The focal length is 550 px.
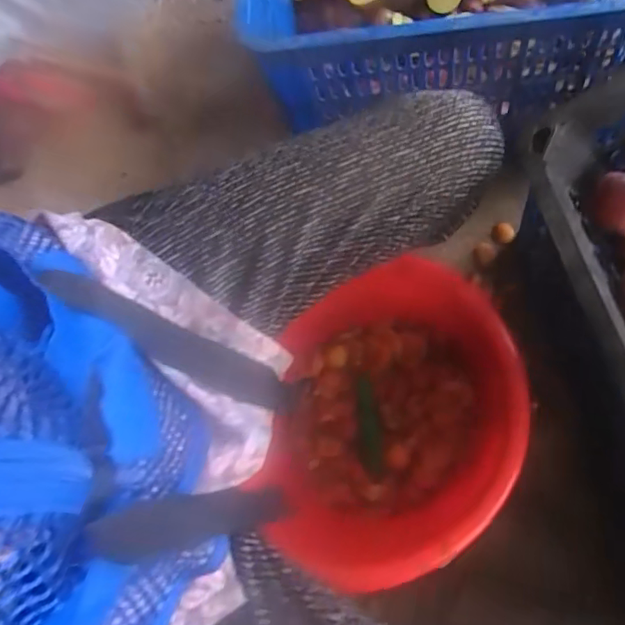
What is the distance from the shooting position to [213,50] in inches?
38.09

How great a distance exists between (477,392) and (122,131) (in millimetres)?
720

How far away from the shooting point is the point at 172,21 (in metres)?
0.987

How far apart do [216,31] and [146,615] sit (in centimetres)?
92.2

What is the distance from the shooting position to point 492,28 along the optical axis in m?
0.505

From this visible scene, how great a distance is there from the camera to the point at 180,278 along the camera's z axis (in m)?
0.439

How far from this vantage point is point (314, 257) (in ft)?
1.421

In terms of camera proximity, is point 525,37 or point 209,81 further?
point 209,81

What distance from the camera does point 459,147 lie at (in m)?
0.402

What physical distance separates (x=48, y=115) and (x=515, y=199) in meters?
0.759

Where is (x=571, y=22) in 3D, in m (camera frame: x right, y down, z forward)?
(0.267, -0.302, 0.492)

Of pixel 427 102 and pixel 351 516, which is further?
pixel 351 516

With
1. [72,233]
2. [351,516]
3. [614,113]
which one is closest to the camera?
[614,113]

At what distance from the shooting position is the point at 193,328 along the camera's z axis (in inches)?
17.51

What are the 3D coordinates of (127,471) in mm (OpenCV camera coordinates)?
(-103, 88, 368)

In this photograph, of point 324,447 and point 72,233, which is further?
point 324,447

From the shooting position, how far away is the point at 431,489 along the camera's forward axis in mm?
622

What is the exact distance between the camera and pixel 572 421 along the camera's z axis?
0.705m

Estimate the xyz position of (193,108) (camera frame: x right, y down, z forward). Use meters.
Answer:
(-0.199, -0.357, 0.952)

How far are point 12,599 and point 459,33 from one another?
21.33 inches

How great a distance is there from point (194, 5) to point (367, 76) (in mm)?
581

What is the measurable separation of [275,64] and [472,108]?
0.933 ft

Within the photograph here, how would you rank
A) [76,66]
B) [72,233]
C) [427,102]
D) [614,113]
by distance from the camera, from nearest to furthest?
[614,113], [427,102], [72,233], [76,66]
